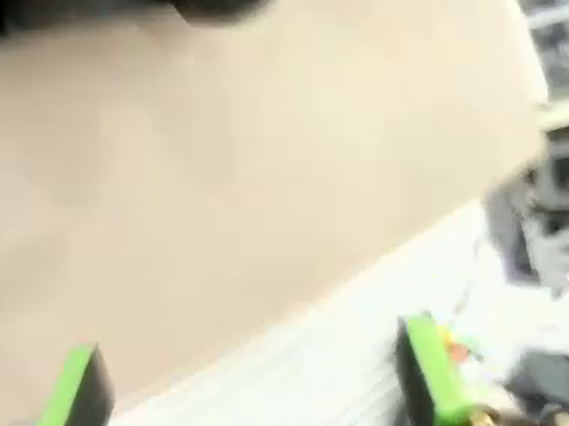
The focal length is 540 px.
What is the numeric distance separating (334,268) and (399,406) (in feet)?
1.400

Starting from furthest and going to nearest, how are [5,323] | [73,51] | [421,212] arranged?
[421,212], [73,51], [5,323]

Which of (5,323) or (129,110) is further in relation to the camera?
(129,110)

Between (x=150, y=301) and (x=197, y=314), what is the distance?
0.174 feet

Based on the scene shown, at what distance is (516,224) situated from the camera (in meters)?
2.600

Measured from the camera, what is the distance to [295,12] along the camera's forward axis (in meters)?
0.589

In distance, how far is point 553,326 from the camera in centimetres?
81.0

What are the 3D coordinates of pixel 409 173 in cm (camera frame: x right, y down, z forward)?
(16.7, -5.1, 70.2)

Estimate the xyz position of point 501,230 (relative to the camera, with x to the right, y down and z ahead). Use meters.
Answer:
(1.061, 0.089, 2.489)

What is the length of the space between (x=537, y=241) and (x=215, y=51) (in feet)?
8.347

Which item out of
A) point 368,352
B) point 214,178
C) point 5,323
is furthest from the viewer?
point 368,352

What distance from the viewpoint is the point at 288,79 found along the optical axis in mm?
580

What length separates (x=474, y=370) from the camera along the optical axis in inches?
38.04

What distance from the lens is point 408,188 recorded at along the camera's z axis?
0.699m

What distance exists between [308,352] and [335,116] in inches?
13.95

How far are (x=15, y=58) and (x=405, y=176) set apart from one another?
0.492 m

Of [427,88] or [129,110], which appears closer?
[129,110]

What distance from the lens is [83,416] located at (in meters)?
0.122

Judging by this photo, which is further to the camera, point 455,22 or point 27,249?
point 455,22

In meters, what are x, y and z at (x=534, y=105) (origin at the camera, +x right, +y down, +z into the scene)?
(0.475, -0.198, 0.933)

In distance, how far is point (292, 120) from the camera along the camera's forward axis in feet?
1.913

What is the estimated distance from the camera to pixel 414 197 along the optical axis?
707 mm

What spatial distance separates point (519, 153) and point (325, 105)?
46.6 centimetres
